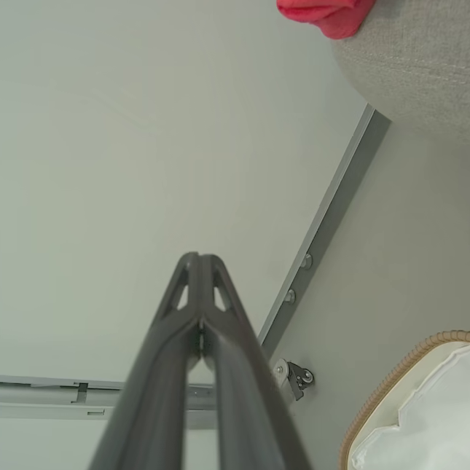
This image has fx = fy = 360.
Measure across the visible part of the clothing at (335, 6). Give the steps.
True size ≈ 7.1 cm
Edges: (277, 6), (371, 6)
Apparent size = 371 − 277 = 94 px
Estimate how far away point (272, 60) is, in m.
0.584
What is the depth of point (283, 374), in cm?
77.2
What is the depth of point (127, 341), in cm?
84.6
